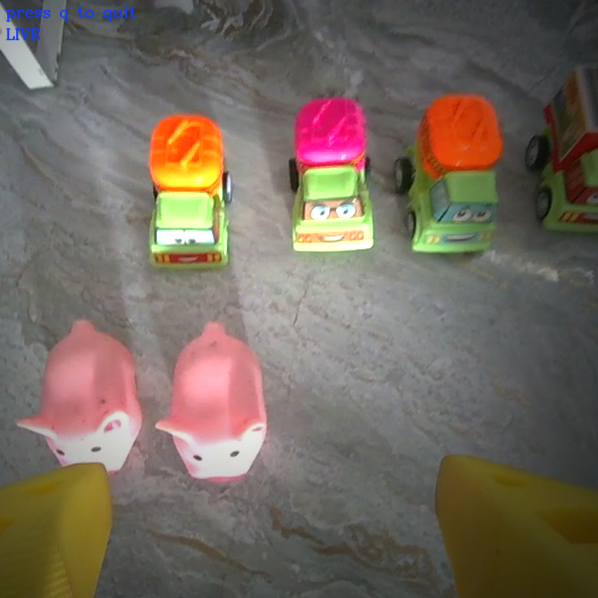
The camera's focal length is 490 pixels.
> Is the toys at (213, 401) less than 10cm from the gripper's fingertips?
Yes
